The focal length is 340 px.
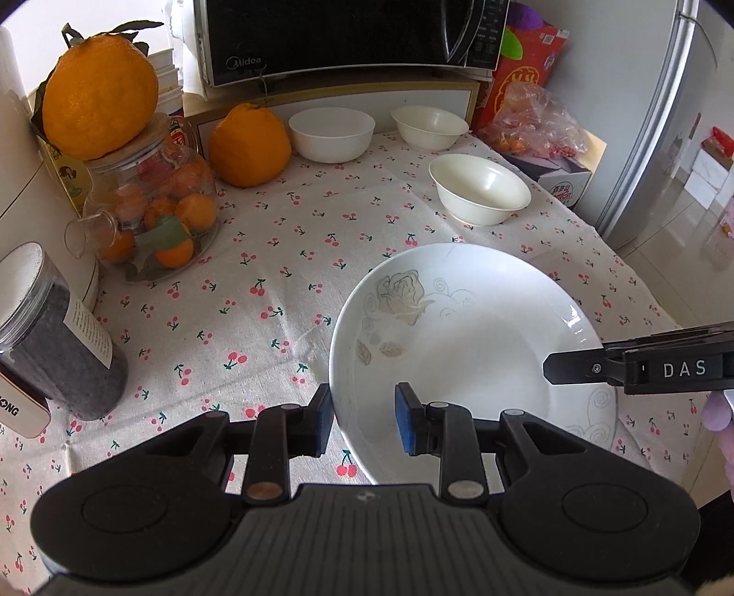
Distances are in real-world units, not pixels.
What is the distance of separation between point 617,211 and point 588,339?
77.4cm

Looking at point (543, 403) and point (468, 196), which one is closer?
point (543, 403)

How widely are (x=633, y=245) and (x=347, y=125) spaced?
1080 mm

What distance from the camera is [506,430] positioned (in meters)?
0.083

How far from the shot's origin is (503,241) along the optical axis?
336mm

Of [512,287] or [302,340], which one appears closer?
[512,287]

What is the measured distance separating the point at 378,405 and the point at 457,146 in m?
0.450

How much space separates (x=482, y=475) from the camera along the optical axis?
6.3 cm

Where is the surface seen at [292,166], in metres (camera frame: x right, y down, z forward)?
(-0.091, -0.182, 0.396)

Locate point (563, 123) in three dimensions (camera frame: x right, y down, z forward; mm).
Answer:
(420, -397, 550)

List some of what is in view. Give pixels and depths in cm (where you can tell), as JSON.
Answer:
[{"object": "dark-filled canister", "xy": [60, 339]}, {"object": "rose plate", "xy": [464, 348], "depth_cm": 18.4}, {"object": "microwave", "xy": [353, 36], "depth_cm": 31.5}, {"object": "orange", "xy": [250, 146], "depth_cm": 31.5}, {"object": "table", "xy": [257, 284], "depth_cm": 27.1}]

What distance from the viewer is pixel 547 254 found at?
0.326 m

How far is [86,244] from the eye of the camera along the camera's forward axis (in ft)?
0.606

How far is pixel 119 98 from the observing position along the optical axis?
14.5cm

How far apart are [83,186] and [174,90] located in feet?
0.474

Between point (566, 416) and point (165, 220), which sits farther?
point (165, 220)

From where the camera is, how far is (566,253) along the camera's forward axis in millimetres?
332

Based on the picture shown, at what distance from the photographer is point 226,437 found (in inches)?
3.33
